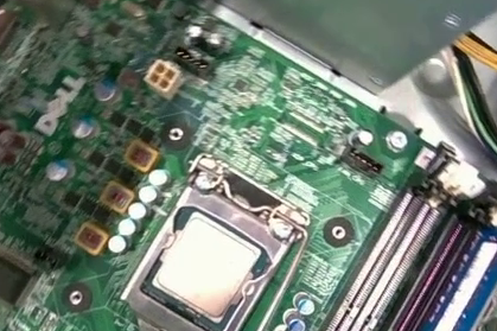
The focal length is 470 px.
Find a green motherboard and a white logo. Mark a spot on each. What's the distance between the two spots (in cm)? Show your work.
Green motherboard: pixel (96, 109), depth ~ 18.9 cm
White logo: pixel (72, 86), depth ~ 18.9 cm
Gap in the image plane ~ 1.4 cm
Depth gap = 18.9 - 18.9 = 0.0 cm
Distance = sqrt(gap in the image plane**2 + depth gap**2) = sqrt(1.4**2 + 0.0**2) = 1.4 cm
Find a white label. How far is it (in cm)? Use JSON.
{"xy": [485, 254], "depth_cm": 16.6}
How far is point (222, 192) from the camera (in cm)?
18.5
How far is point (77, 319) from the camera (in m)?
0.184
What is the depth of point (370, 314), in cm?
18.0
